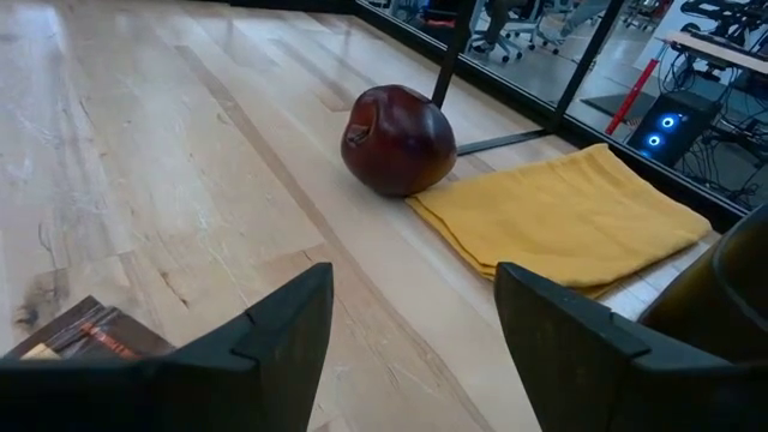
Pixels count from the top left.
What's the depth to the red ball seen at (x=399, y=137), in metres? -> About 0.229 metres.
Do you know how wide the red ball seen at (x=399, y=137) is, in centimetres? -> 7.3 centimetres, roughly.
